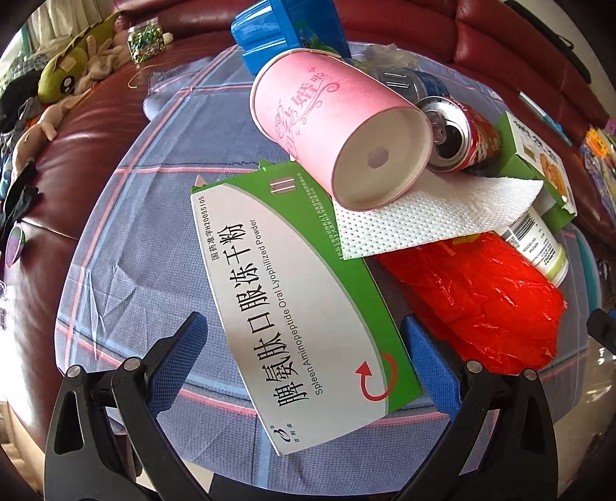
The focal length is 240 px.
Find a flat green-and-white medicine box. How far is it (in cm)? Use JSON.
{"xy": [292, 293], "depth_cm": 10.2}
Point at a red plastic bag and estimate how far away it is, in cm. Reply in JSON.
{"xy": [481, 296], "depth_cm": 11.4}
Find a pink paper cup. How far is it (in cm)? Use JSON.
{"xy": [331, 128], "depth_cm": 8.0}
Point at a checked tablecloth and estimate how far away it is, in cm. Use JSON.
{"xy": [154, 231], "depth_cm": 15.8}
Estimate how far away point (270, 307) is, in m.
0.099
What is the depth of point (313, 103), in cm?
8.5
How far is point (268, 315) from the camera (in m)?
0.098
